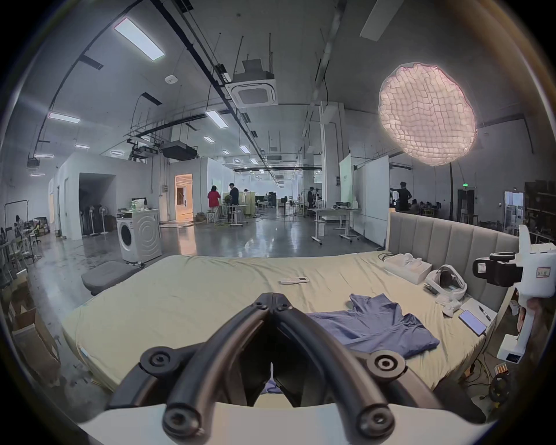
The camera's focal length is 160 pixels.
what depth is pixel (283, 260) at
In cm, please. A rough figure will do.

Approx. 119 cm.

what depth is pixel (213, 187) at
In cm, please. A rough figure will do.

Approx. 657 cm.

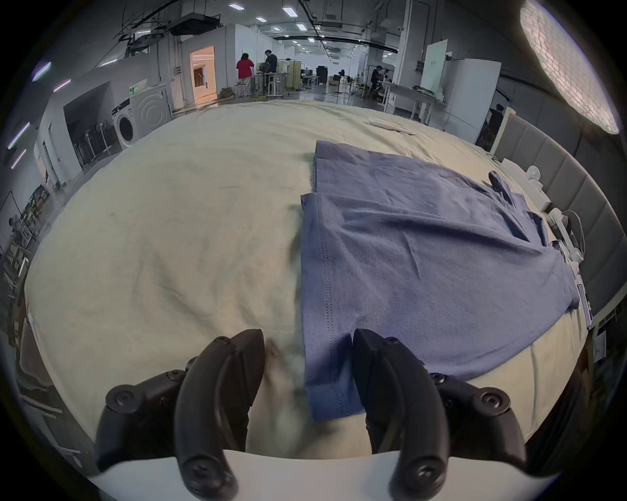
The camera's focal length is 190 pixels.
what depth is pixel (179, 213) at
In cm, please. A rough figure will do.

Approx. 16 cm.

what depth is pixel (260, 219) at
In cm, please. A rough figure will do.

Approx. 16 cm.

